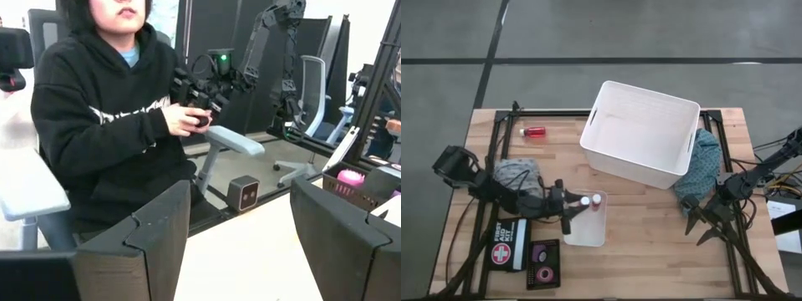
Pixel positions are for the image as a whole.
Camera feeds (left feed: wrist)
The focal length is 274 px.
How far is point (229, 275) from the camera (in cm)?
34.4
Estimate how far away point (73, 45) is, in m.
0.562
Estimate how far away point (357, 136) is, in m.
0.719
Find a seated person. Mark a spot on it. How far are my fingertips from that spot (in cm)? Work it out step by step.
Where the fingertips would meet: at (248, 197), depth ≈ 10.9 cm
Seated person: at (118, 126), depth ≈ 56.3 cm
Ahead = object depth − fingertip depth = 56.3 − 10.9 = 45.4 cm
Right of the fingertips ≈ -22.4 cm
Down from the fingertips ≈ -7.1 cm
Distance = √(ahead² + right² + down²) = √(45.4² + (-22.4)² + (-7.1)²) = 51.1 cm
